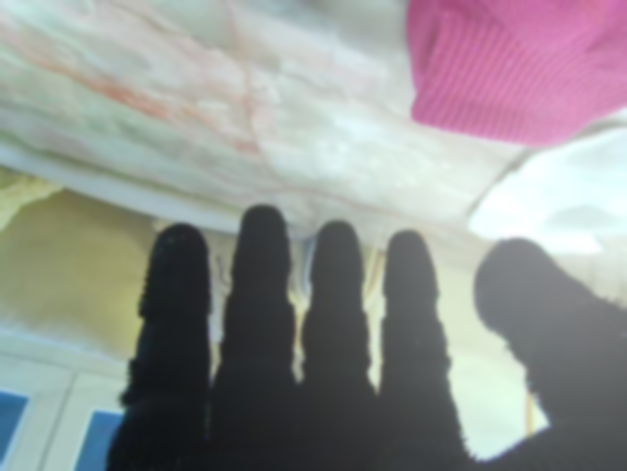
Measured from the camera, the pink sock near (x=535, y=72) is 0.102 m away.
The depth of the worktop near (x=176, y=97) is 0.237 m.
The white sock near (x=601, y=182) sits 0.177 m from the camera.
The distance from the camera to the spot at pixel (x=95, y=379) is 0.439 m.
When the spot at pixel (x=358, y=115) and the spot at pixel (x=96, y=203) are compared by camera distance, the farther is the spot at pixel (x=96, y=203).
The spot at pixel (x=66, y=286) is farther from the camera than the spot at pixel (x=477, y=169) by 0.262 m.
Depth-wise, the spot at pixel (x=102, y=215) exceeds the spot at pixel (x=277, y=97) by 0.315 m.
